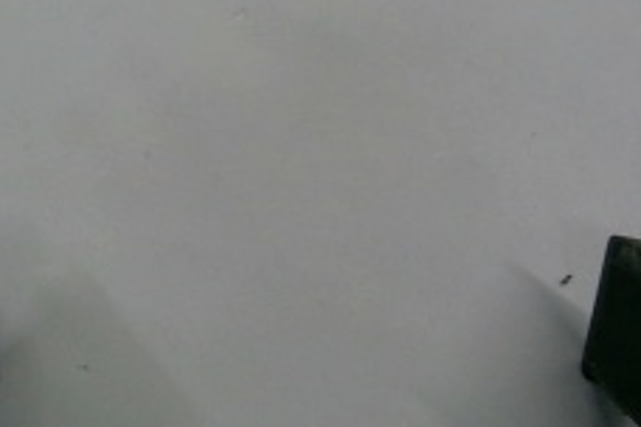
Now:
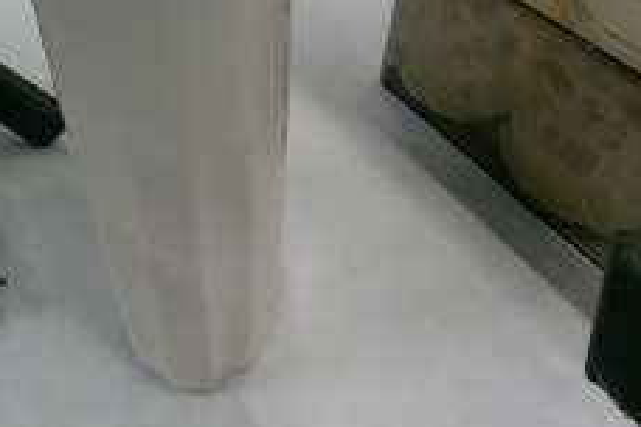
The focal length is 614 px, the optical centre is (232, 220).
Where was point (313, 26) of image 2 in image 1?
out of view
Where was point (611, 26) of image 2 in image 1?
out of view
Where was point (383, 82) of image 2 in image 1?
out of view
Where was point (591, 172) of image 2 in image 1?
out of view
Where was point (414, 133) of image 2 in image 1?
out of view
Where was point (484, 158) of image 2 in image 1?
out of view
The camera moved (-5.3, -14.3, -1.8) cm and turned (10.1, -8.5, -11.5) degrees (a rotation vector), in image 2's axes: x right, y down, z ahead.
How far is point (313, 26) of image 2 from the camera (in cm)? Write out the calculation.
Match in image 1: out of view, so can't triangulate
Estimated depth ≈ 32.6 cm
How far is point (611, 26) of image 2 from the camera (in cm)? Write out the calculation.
Match in image 1: out of view, so can't triangulate
Estimated depth ≈ 18.5 cm
